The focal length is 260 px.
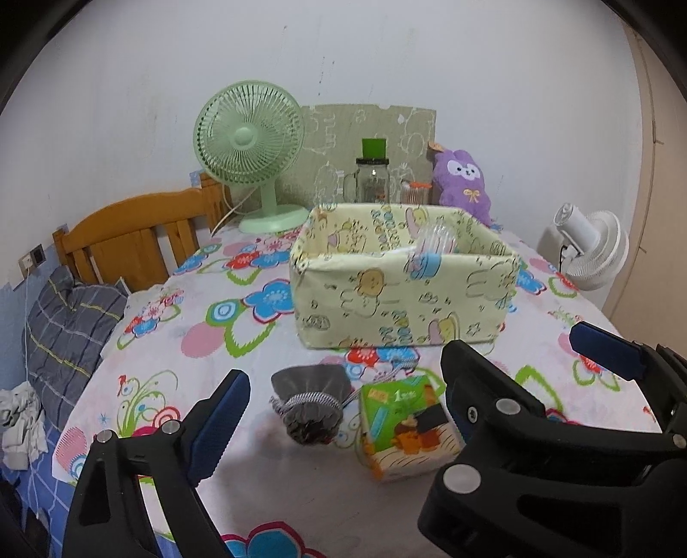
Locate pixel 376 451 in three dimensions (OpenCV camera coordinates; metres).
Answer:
(0.019, 0.094, 0.145)

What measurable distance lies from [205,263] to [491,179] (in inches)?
30.37

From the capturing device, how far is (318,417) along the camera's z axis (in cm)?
15.4

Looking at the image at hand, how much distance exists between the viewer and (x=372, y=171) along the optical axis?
0.51 m

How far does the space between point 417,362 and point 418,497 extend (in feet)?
0.41

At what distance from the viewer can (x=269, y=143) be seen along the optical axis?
1.305 feet

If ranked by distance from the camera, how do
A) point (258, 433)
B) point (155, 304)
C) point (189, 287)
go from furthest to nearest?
point (189, 287) > point (155, 304) > point (258, 433)

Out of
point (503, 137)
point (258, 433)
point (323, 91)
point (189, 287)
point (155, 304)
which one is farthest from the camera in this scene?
point (503, 137)

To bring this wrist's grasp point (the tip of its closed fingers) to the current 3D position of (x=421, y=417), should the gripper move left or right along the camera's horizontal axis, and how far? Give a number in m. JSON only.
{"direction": "right", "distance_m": 0.051}

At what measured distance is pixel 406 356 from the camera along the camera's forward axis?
24.0cm

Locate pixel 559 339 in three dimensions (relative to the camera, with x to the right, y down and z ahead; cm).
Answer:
(25.3, 4.7, 23.6)

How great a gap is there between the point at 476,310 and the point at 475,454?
0.19 meters

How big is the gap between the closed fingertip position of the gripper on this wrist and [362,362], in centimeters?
10.8

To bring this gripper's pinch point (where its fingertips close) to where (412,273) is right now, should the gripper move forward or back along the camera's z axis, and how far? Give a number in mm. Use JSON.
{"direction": "forward", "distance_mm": 63}

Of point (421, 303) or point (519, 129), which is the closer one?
point (421, 303)

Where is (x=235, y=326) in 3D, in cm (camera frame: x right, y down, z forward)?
(-12.5, 3.0, 28.0)

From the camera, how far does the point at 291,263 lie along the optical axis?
19.2cm

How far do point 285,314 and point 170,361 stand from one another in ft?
0.47

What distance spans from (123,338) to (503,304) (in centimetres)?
44.5

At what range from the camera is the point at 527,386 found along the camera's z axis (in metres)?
0.19

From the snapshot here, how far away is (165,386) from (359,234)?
0.28 metres

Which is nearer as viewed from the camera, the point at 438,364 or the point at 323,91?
the point at 438,364

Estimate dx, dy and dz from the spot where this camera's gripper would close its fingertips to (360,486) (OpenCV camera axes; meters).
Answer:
(0.010, 0.087, 0.011)

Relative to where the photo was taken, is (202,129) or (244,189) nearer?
(202,129)

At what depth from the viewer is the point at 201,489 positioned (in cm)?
12.9

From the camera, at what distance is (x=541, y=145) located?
55.4 centimetres

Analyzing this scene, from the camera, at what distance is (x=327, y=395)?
0.17m
